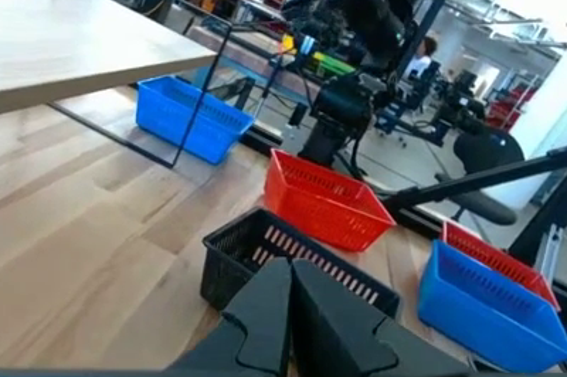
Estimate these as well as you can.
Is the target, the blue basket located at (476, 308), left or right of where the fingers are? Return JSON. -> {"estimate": "right"}
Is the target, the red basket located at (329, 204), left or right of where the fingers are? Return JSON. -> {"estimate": "right"}
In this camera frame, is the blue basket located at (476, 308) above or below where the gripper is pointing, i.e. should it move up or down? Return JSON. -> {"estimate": "down"}
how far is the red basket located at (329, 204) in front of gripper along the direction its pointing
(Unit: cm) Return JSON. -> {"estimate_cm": 41.4}
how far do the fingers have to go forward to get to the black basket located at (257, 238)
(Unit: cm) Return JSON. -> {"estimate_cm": 30.4}
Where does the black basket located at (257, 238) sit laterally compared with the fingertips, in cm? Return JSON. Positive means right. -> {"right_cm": -1.0}
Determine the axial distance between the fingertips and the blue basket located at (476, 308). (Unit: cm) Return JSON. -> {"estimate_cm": 30.7}
